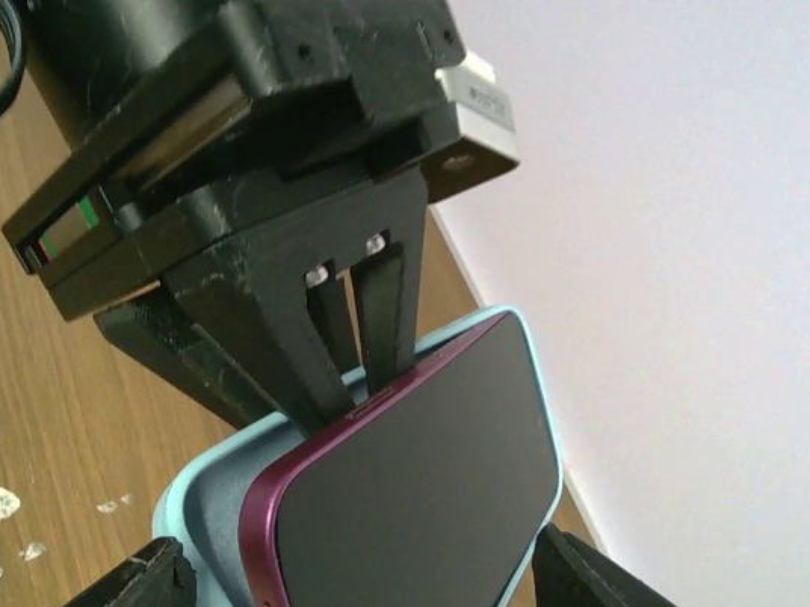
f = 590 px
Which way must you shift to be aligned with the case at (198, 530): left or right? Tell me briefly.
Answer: From what I can see, left.
